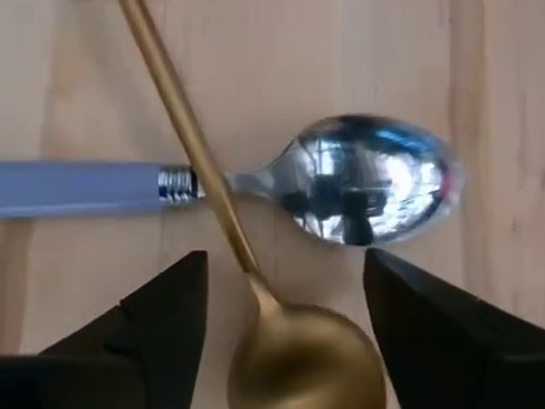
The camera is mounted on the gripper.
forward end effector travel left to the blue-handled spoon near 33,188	0.015m
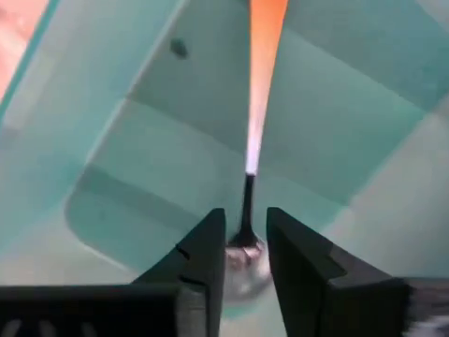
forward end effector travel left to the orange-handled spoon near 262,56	0.034m
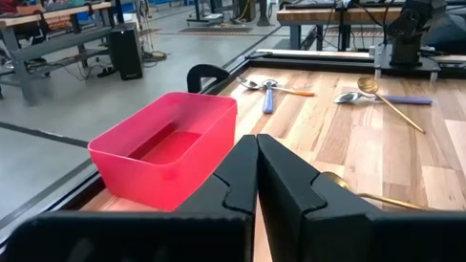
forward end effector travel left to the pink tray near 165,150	0.302m
